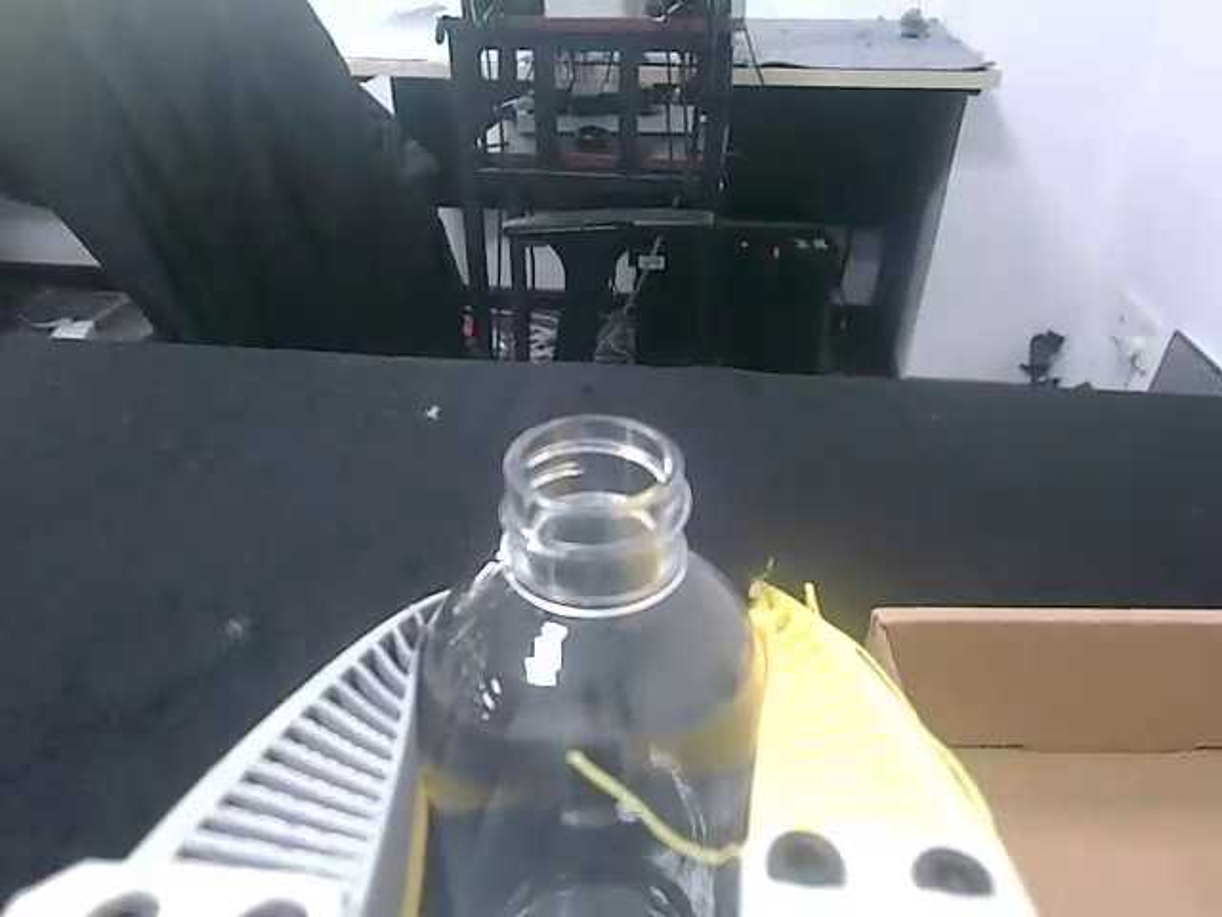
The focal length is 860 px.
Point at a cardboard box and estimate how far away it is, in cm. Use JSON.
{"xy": [1079, 715], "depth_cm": 25.7}
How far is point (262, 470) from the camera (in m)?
0.381
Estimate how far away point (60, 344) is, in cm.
47.7
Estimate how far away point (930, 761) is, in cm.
8.9
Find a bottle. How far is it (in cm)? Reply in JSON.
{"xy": [592, 669], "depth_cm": 9.5}
